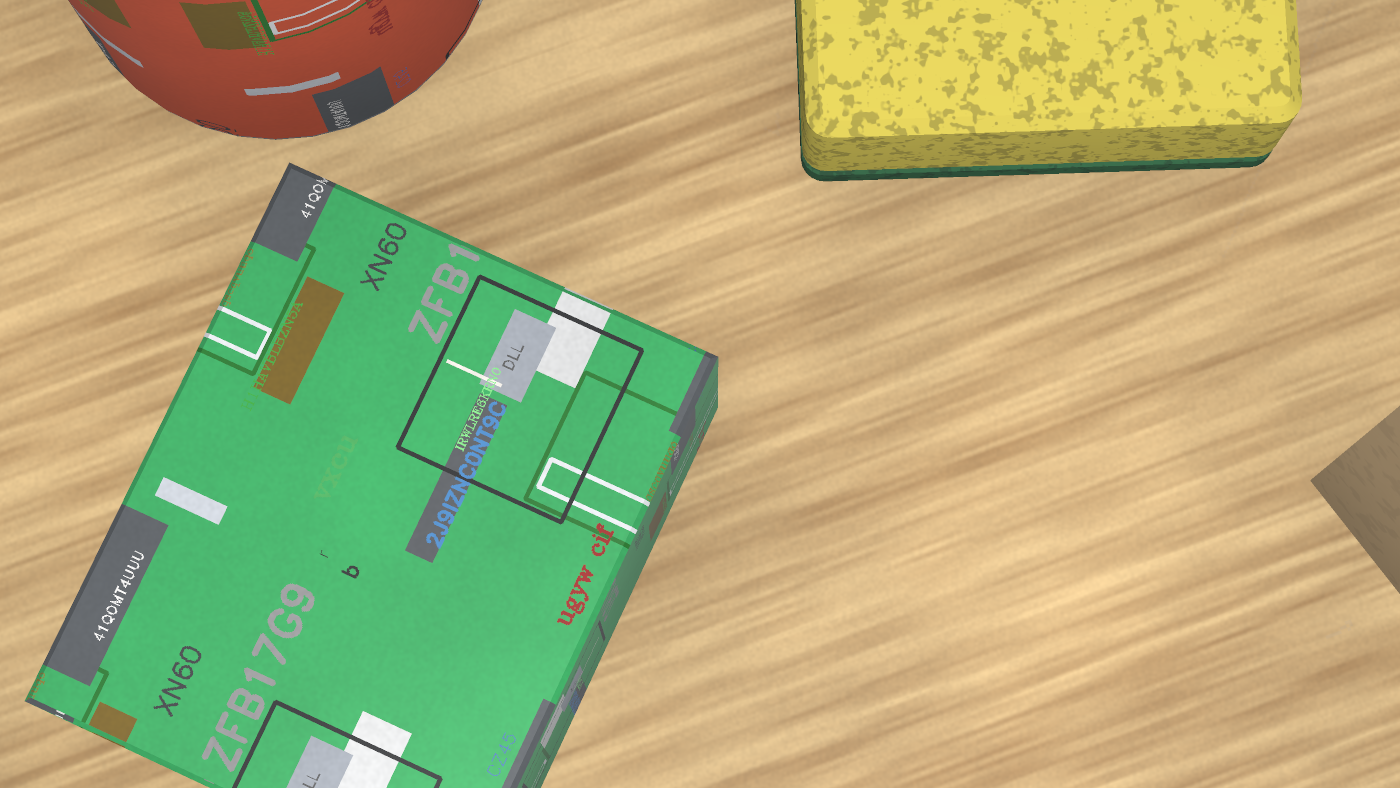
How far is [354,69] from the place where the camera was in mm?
507

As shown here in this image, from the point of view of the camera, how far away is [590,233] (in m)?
0.536

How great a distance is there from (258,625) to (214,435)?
1.06 inches

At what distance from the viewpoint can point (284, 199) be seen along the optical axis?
49.0 cm

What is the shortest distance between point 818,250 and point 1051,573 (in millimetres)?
60

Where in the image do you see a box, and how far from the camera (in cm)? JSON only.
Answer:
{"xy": [380, 515], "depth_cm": 48.3}

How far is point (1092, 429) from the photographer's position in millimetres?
531

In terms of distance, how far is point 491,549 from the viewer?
1.581 feet

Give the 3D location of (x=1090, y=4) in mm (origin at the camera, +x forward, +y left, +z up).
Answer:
(510, -56, 56)

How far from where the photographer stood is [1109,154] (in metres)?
0.525

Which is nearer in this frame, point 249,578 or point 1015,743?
point 249,578

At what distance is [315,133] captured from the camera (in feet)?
1.748

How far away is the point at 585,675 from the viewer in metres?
0.509

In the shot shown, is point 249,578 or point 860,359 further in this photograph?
point 860,359

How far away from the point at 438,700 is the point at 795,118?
0.115 meters

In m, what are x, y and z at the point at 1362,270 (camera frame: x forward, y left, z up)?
(0.535, -0.101, 0.019)

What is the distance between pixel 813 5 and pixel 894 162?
0.096 feet
